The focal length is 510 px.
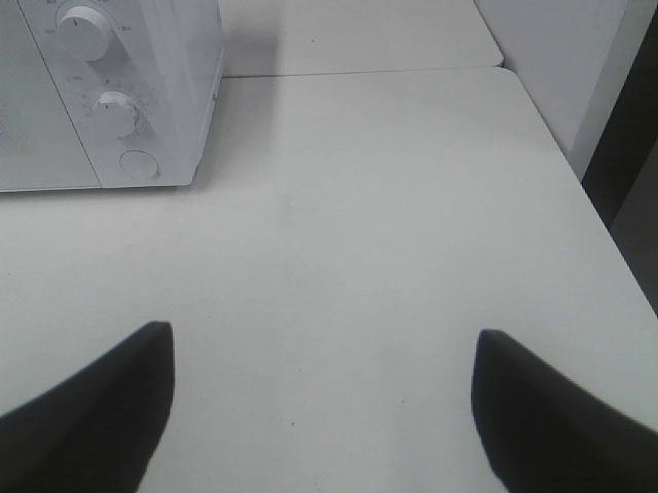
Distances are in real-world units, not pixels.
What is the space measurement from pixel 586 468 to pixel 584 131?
0.54 metres

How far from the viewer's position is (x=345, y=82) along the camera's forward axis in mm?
677

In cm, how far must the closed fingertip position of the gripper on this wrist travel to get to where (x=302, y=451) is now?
25.6

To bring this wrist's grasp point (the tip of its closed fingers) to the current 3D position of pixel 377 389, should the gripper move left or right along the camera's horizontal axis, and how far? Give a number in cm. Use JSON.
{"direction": "right", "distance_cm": 3.5}

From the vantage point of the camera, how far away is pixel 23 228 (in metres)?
0.51

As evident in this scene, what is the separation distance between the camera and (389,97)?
0.65 m

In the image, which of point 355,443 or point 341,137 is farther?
point 341,137

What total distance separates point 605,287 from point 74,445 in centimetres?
45.4

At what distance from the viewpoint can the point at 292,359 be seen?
395 millimetres

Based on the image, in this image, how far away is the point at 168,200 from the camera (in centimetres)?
53.1

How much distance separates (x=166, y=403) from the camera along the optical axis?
108mm

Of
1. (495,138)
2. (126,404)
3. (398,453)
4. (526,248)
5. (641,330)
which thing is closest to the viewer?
(126,404)

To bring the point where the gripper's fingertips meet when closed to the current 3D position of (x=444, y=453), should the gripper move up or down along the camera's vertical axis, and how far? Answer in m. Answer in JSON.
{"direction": "down", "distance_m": 0.118}

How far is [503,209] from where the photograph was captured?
0.50 m

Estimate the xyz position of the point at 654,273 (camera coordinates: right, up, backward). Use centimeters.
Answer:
(68.9, -9.8, -110.0)

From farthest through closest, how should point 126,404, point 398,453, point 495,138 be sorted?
point 495,138
point 398,453
point 126,404

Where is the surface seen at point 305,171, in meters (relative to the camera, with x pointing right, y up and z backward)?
(-0.025, 0.061, -0.553)

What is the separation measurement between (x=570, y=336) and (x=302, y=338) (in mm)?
208

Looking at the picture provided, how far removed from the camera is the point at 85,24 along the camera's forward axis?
39.1 centimetres

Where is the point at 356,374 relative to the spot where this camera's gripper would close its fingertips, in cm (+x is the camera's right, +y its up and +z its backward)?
(2.0, -7.9, -26.4)

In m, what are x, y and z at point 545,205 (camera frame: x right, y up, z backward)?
(0.212, 0.021, -0.506)

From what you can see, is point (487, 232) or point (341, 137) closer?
point (487, 232)

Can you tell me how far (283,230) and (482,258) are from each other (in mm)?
186

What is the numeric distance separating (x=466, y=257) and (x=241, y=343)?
0.691ft

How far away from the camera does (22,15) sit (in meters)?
0.40

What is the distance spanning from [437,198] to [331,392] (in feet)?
0.76

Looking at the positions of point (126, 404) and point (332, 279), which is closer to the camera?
point (126, 404)
